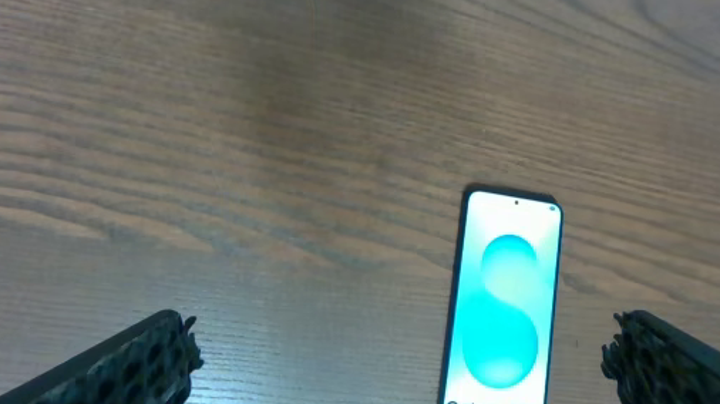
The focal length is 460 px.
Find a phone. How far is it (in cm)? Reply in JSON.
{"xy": [510, 232], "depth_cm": 31.7}
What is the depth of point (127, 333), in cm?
8.0
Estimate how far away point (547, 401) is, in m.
0.312
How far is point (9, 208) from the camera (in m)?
0.253
